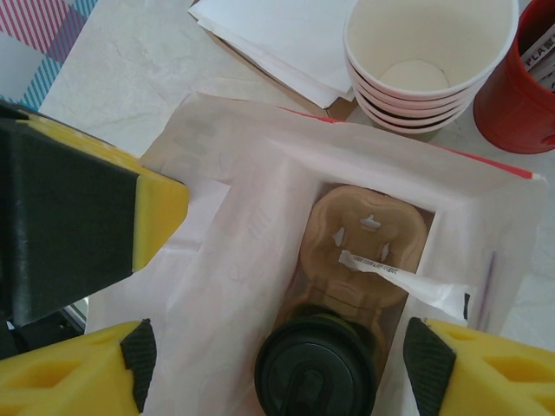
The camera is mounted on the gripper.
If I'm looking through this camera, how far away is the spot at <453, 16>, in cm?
19.9 centimetres
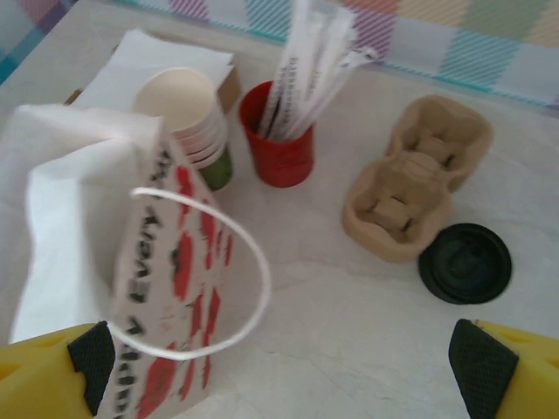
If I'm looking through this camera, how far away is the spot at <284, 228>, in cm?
47.7 centimetres
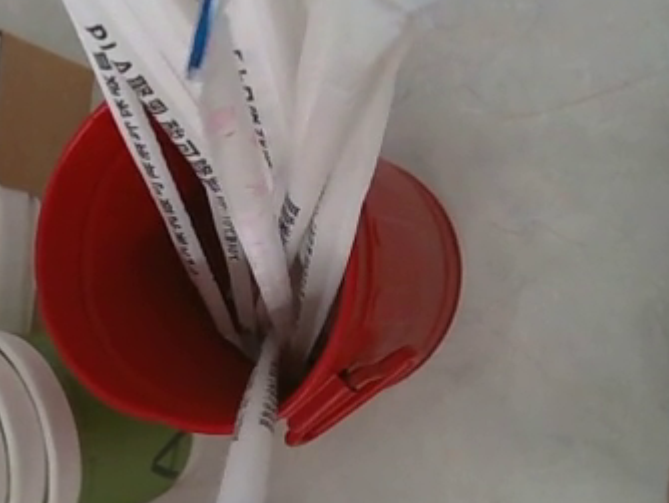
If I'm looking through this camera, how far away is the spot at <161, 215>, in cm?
24.8 centimetres
